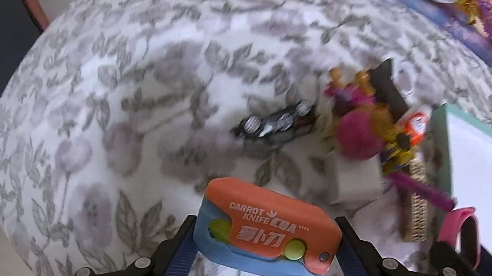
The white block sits 16.3 centimetres from the camera.
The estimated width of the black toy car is 2.5 centimetres.
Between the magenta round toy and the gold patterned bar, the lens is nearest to the magenta round toy.
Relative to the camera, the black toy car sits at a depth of 17.2 centimetres.
